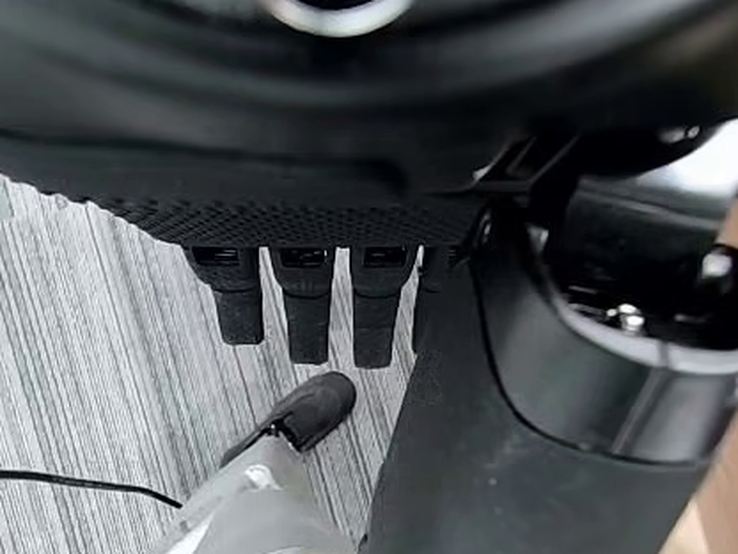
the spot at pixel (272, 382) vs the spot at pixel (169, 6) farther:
The spot at pixel (272, 382).
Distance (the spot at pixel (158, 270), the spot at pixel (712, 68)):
66.5 centimeters.
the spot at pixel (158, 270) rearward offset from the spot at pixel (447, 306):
58.5 centimeters.
